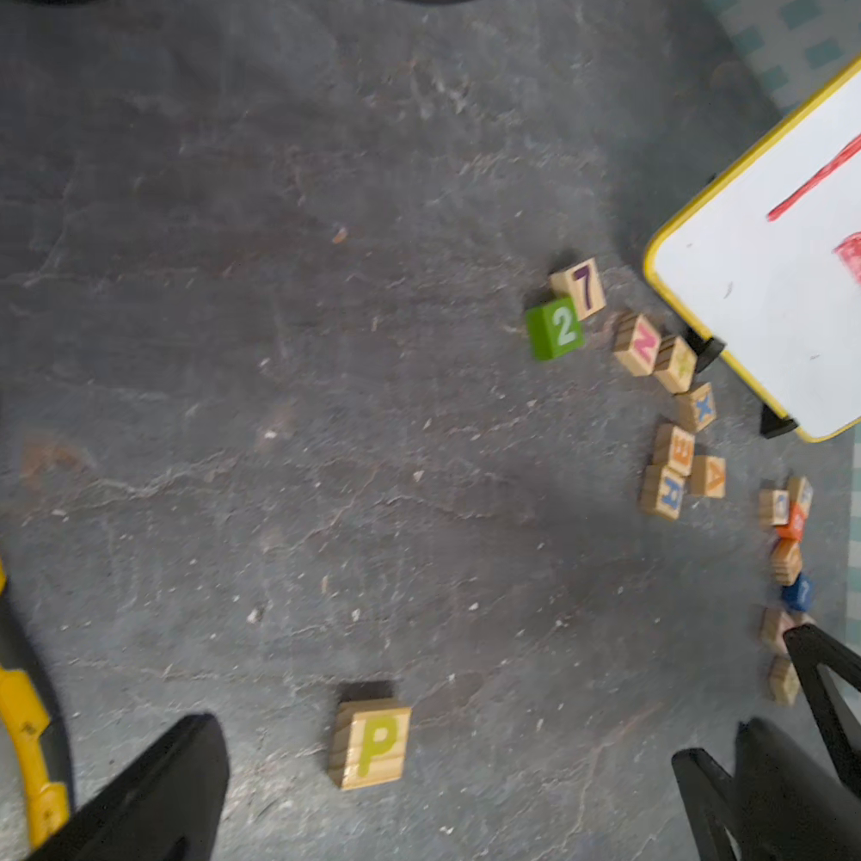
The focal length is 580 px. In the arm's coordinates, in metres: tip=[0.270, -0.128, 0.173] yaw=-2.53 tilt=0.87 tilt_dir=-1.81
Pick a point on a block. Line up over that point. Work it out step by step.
Block: pixel (372, 724)
Going straight down, the gripper lands at: (184, 590)
Error right in the image ≈ 0.074 m
Error up in the image ≈ -0.062 m
Image right, in the arm's axes = (cos(yaw), sin(yaw)) = (cos(-2.53), sin(-2.53)) = (-0.819, -0.574)
Image up, in the arm's axes = (-sin(yaw), cos(yaw)) = (0.574, -0.819)
Move = error right × image right + error up × image up = 0.074 × (-0.819, -0.574) + (-0.062) × (0.574, -0.819) = (-0.096, 0.008) m
New position = tip + move = (0.270, -0.128) + (-0.096, 0.008) = (0.174, -0.120) m
Distance to move = √((-0.096)² + 0.008²) = 0.096 m
Already lined up (within 0.02 m)? 0.096 ≥ 0.02, so no
